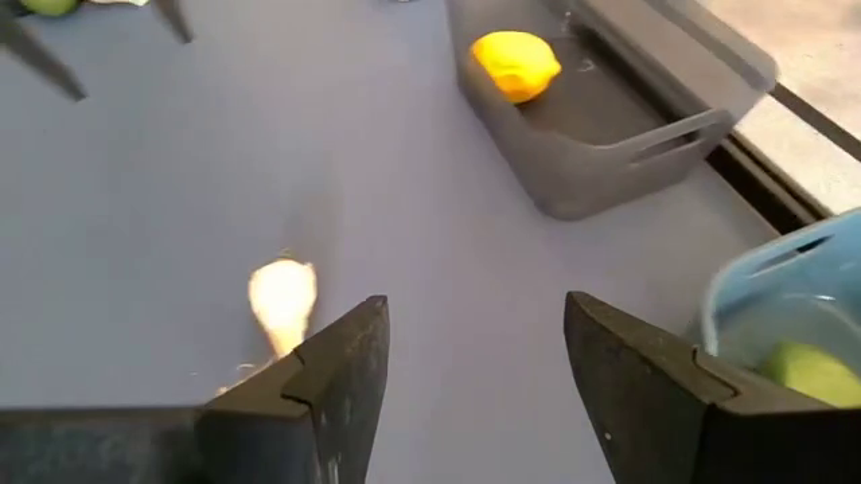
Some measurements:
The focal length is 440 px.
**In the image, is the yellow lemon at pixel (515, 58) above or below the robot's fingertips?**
In the image, the yellow lemon at pixel (515, 58) is above the robot's fingertips.

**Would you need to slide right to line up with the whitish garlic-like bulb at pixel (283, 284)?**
No

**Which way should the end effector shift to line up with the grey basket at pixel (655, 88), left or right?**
Right, as far as I can tell.

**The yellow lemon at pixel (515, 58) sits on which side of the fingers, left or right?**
Confirmed: right.

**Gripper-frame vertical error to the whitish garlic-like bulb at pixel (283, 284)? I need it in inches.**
You'd move 2.1 in down.

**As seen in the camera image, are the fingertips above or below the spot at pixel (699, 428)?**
In the camera image, the fingertips are above the spot at pixel (699, 428).

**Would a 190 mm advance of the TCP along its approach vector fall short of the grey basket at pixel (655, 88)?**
Yes

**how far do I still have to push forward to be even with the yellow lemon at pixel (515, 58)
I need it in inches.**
9.8 in along the approach axis.

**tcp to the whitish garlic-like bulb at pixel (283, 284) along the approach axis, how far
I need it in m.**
Around 0.127 m to go.

